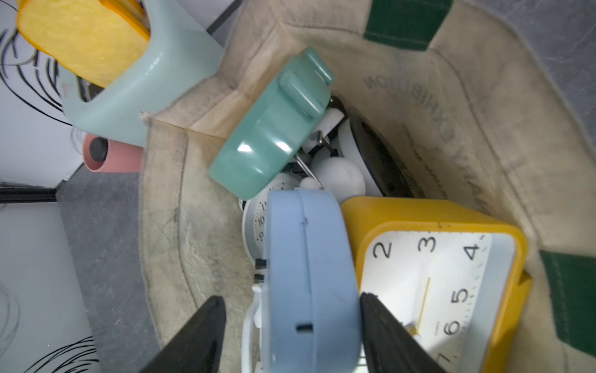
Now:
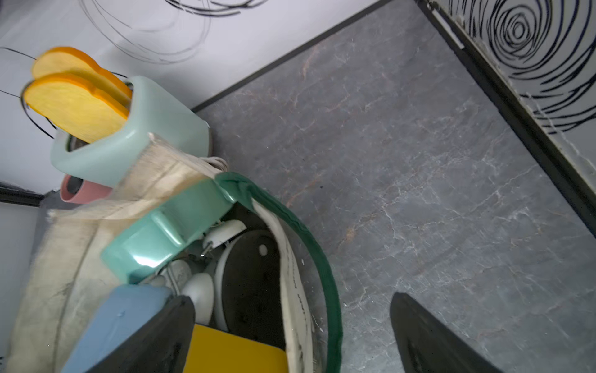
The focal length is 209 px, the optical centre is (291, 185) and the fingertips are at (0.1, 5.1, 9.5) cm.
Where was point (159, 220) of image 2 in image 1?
[293, 83]
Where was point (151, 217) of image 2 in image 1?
[281, 84]
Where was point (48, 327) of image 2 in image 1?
[172, 256]
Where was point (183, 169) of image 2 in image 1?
[275, 42]
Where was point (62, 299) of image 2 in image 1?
[174, 227]
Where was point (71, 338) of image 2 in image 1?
[195, 267]
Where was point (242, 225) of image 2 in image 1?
[341, 113]
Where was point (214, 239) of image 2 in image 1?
[324, 126]
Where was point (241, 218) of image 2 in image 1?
[337, 106]
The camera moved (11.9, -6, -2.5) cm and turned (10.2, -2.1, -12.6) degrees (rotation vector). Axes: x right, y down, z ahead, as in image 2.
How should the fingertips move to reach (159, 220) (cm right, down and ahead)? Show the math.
Match in image 1: (293, 83)
Lens distortion: small
With the camera's turn undone = (293, 83) rotated by (-10.2, 2.1, 12.6) degrees = (317, 129)
Shift in x = 317 − 159 = 158 px
Pixels from centre = 317 − 291 = 26 px
Depth = (focal length × move right − pixels from centre × move ahead) / shift = (209 × 11.9 − 26 × (-2.5)) / 158 = (2487.1 − (-65)) / 158 = 2552.1 / 158 = 16.2 cm
Right of the camera ≈ -10.3 cm
Down from the camera ≈ 2.5 cm
From the fingertips = (right, down, depth) − fingertips = (-10.3, 2.5, 16.2) − (0.1, 5.1, 9.5) = (-10.4, -2.6, 6.7) cm
Is that point where the fingertips would close? no
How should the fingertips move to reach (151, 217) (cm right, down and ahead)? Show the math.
Match in image 1: (281, 84)
Lens distortion: small
With the camera's turn undone = (281, 84) rotated by (-10.2, 2.1, 12.6) degrees = (306, 127)
Shift in x = 306 − 151 = 155 px
Pixels from centre = 306 − 291 = 15 px
Depth = (focal length × move right − pixels from centre × move ahead) / shift = (209 × 11.9 − 15 × (-2.5)) / 155 = (2487.1 − (-37.5)) / 155 = 2524.6 / 155 = 16.3 cm
Right of the camera ≈ -11.0 cm
Down from the camera ≈ 2.3 cm
From the fingertips = (right, down, depth) − fingertips = (-11.0, 2.3, 16.3) − (0.1, 5.1, 9.5) = (-11.1, -2.8, 6.8) cm
Is that point where the fingertips would close? no
